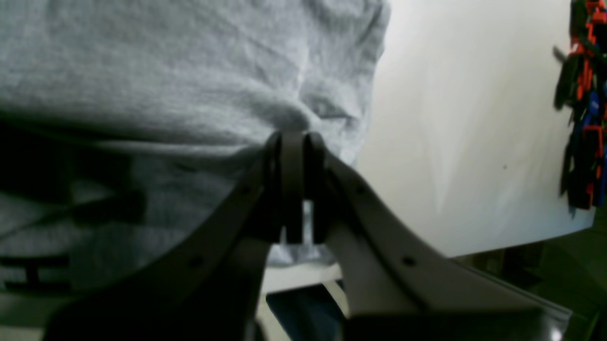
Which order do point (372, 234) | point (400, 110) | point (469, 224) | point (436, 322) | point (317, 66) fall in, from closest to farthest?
point (436, 322) → point (372, 234) → point (317, 66) → point (400, 110) → point (469, 224)

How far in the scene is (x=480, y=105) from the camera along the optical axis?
325 mm

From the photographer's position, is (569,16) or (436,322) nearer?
(436,322)

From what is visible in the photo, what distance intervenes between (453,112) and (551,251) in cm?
169.7

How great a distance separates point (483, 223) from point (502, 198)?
0.181 feet

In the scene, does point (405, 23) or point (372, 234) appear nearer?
point (372, 234)

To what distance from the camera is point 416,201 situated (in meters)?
0.296

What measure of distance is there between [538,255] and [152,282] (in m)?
1.996

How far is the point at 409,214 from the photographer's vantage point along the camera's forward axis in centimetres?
29.2

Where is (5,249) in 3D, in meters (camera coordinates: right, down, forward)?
(-0.140, 0.037, 0.119)

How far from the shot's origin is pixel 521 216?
1.387ft

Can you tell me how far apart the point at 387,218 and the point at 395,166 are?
0.694 feet

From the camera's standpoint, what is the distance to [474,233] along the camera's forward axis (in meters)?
0.365

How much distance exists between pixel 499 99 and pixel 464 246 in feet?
0.666

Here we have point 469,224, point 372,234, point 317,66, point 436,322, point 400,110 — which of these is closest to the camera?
point 436,322

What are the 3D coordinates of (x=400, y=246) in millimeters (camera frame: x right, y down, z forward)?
(23, 18, 61)

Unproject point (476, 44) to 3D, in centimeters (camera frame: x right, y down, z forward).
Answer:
(20.3, -14.8, 30.3)

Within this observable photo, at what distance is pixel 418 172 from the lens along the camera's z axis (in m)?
0.289

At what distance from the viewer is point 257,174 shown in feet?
0.296

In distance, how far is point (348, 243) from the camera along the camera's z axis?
0.079m

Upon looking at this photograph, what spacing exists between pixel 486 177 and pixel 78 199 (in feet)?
1.413

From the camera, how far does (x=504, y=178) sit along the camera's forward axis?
38.1cm

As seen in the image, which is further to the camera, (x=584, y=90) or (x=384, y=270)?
(x=584, y=90)
